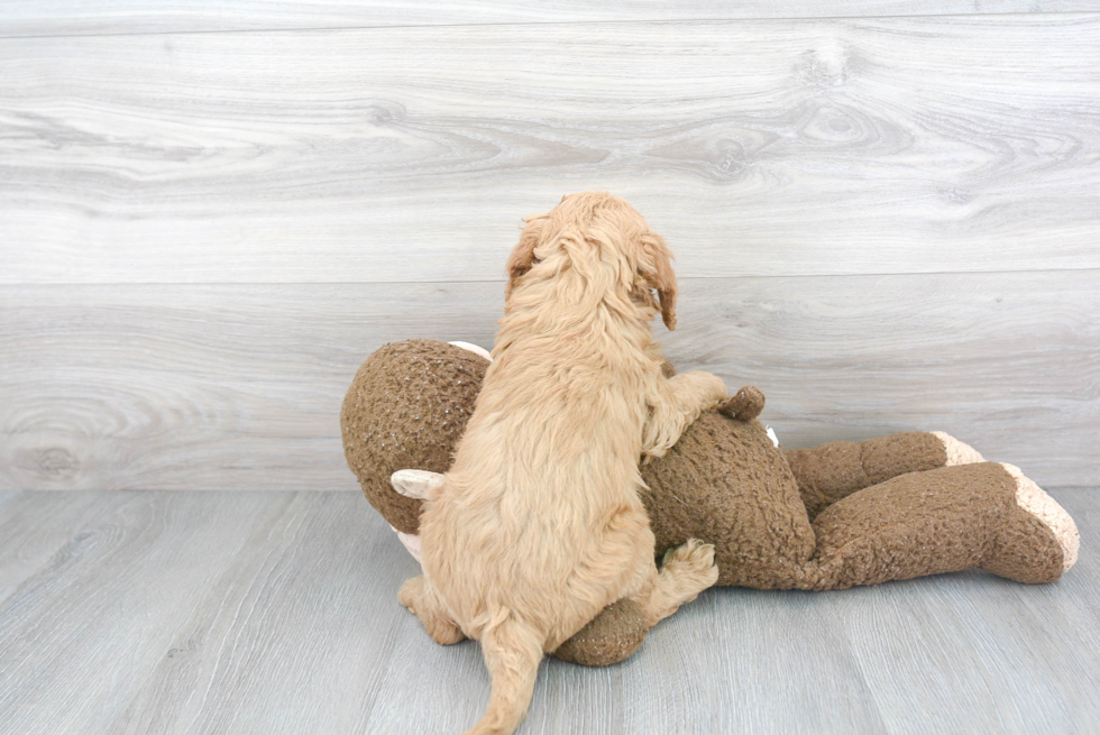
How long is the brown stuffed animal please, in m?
about 0.580 m
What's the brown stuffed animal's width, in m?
about 0.234 m
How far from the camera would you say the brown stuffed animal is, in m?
about 0.811 m
